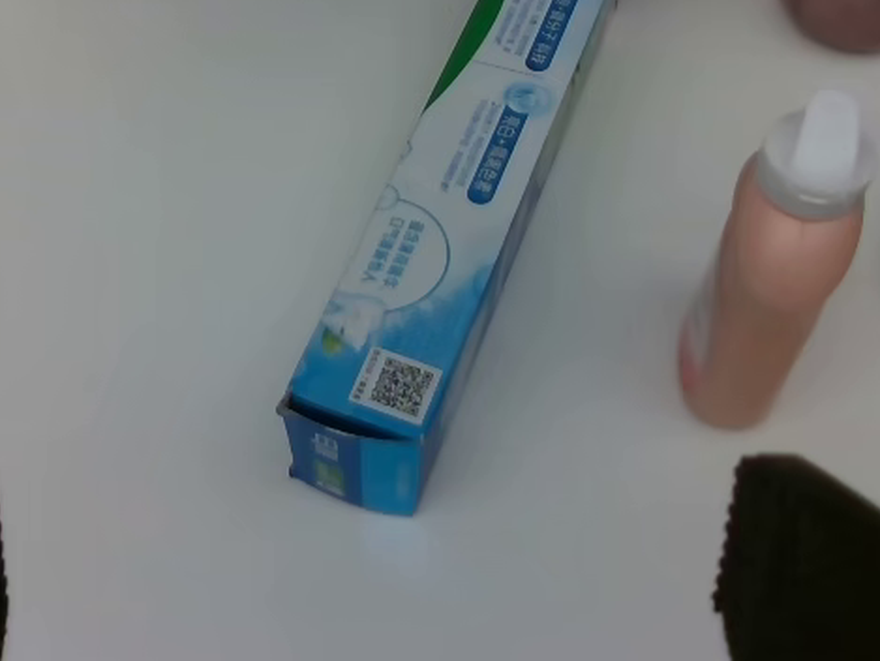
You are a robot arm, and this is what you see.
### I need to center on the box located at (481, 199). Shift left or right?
Right

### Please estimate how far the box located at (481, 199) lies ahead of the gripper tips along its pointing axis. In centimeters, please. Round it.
22 centimeters

